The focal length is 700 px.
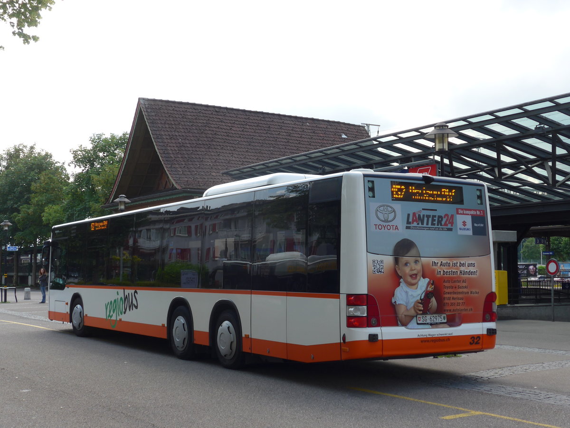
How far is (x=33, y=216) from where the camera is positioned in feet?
214

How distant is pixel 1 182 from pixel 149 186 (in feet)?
142

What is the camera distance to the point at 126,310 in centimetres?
1463

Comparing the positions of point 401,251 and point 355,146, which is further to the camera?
point 355,146

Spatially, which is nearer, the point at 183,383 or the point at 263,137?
the point at 183,383

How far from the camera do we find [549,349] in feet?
45.6

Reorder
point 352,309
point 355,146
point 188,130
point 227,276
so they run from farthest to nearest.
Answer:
point 188,130 → point 355,146 → point 227,276 → point 352,309

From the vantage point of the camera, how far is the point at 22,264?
69188 millimetres

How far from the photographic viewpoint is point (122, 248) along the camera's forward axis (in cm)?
1508

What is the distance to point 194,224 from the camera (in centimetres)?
1232

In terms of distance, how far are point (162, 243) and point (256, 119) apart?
75.3ft

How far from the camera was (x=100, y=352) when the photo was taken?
13586 millimetres

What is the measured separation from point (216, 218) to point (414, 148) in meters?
10.7

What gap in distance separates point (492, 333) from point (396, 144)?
1175 cm

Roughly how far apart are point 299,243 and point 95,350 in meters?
6.50

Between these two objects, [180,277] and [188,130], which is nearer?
[180,277]

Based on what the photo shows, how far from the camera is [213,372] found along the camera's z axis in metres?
10.8

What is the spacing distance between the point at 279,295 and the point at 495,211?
16.7 meters

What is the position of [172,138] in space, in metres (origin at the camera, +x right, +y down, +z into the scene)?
(-4.88, -3.26, 30.23)

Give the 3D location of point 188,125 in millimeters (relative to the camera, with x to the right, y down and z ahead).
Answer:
(-4379, -4033, 31812)

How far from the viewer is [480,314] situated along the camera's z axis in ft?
31.6

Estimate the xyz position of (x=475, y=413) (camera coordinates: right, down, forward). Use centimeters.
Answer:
(203, 212, 743)

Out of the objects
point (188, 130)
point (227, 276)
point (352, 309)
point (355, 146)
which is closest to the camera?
point (352, 309)
